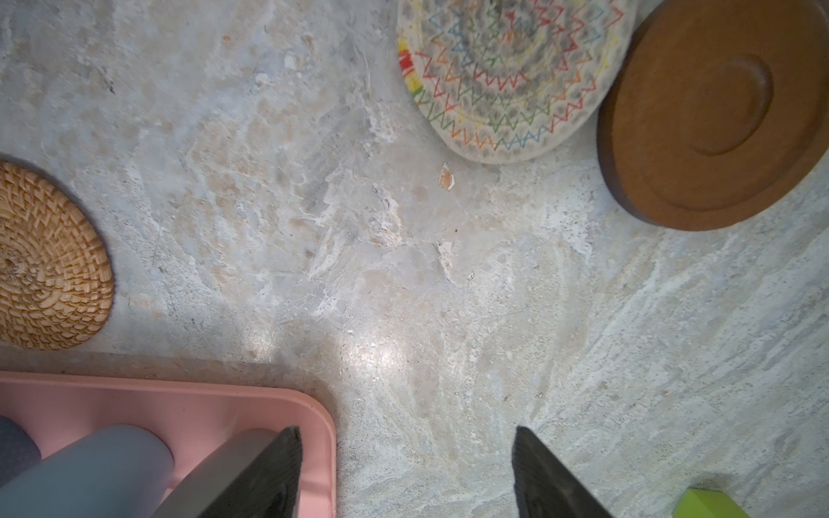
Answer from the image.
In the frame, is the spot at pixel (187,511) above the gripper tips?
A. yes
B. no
B. no
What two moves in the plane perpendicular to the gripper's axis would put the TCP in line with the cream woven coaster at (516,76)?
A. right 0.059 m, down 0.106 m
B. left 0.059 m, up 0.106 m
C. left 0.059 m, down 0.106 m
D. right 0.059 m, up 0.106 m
D. right 0.059 m, up 0.106 m
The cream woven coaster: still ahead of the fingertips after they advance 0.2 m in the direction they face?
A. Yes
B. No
B. No
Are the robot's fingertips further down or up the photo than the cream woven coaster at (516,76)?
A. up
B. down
B. down
